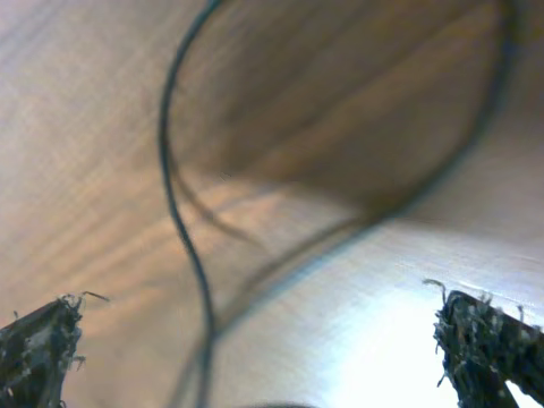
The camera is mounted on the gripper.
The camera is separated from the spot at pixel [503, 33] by 15.8 centimeters.
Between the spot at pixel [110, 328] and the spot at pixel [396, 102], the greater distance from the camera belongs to the spot at pixel [110, 328].
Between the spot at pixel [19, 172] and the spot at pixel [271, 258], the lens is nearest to the spot at pixel [271, 258].
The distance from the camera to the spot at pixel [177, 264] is 21.3 centimeters.
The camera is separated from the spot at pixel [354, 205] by 17.9 centimeters.
